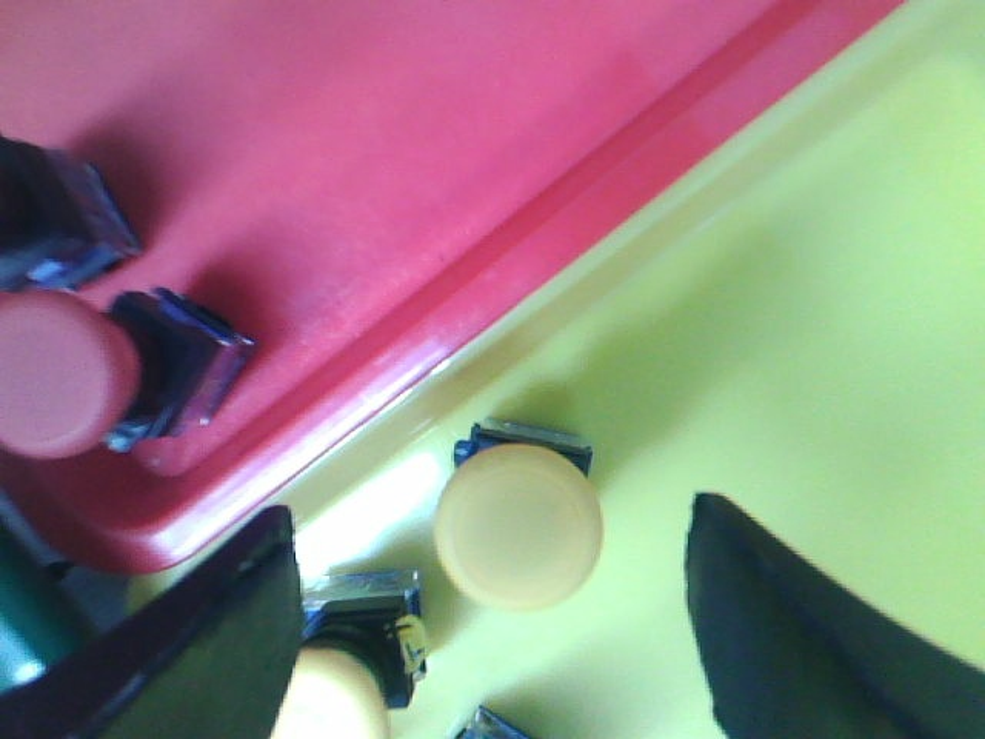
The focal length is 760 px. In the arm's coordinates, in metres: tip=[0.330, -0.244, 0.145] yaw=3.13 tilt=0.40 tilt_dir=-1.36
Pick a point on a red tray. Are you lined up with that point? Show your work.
Red tray: at (357, 176)
Going straight down, the gripper lands at: (526, 502)
Gap right in the picture ≈ -0.055 m
Gap up in the picture ≈ 0.090 m
Picture right, in the arm's axes = (cos(yaw), sin(yaw)) = (cos(3.13), sin(3.13)) = (-1.000, 0.012)
Picture up, in the arm's axes = (-sin(yaw), cos(yaw)) = (-0.012, -1.000)
Move = gap right × picture right + gap up × picture up = -0.055 × (-1.000, 0.012) + 0.090 × (-0.012, -1.000) = (0.054, -0.091) m
Goal = tip + move = (0.330, -0.244) + (0.054, -0.091) = (0.384, -0.335) m
Length of the move = √(0.054² + (-0.091)²) = 0.106 m
Lined up (within 0.02 m)? 0.106 ≥ 0.02, so no
